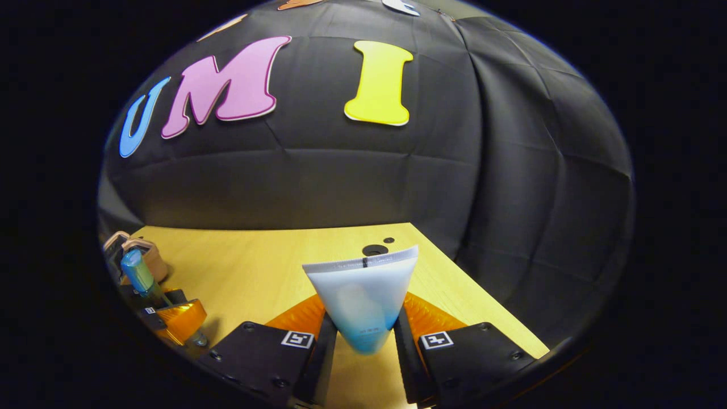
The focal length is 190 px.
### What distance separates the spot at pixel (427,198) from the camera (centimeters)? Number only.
50.6

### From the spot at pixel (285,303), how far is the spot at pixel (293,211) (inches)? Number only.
11.0

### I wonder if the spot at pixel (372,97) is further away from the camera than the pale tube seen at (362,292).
yep

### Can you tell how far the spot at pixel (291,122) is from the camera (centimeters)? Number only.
33.0

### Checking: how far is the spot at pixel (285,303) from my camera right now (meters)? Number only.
0.217

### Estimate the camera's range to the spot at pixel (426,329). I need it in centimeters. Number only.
7.5

